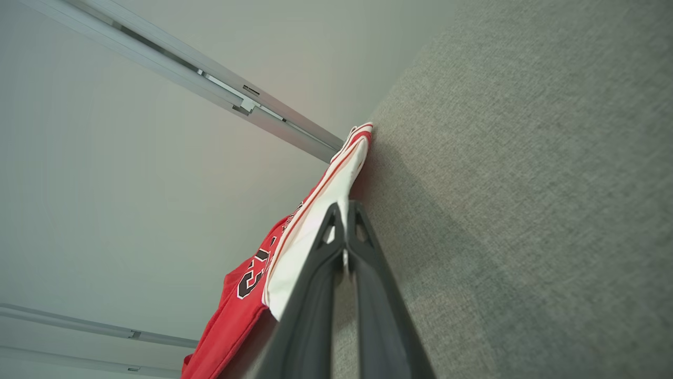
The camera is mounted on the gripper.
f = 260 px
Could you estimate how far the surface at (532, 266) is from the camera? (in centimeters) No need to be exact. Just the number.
11

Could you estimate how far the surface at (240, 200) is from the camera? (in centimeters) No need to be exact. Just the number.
64

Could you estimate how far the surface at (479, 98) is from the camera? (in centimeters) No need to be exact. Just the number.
18

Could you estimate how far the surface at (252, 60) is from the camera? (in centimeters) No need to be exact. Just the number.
47

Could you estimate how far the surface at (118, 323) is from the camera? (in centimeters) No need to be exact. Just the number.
82

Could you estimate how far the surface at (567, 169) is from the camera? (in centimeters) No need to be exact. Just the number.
12

